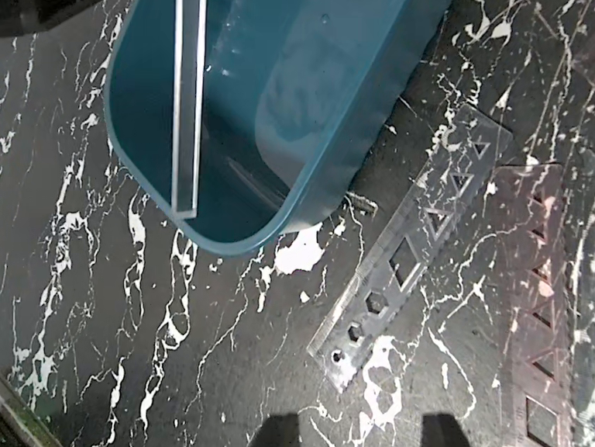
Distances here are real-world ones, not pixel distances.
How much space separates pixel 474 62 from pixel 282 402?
215mm

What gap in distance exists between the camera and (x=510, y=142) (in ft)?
0.80

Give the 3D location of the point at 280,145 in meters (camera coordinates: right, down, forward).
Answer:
(-0.009, -0.047, 0.329)

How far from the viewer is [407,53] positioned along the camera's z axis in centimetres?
24.3

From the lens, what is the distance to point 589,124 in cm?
22.0

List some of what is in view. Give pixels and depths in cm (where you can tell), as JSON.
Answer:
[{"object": "clear stencil ruler", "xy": [411, 251]}, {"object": "tabletop", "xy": [121, 355], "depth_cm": 42.8}, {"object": "tinted stencil ruler", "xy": [539, 355], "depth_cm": 23.8}]

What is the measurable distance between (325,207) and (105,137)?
243 millimetres

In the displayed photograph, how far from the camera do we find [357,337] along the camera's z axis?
299 millimetres

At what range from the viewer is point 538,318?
238mm

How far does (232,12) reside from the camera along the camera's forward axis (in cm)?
35.2

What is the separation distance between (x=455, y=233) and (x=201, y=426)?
215 millimetres

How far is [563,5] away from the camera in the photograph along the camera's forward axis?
0.23 metres

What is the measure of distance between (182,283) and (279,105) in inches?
5.45

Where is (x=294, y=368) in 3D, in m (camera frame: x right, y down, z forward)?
(0.000, 0.077, 0.327)

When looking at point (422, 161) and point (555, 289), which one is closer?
point (555, 289)

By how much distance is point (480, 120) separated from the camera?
0.25m

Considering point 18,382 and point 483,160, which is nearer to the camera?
point 483,160
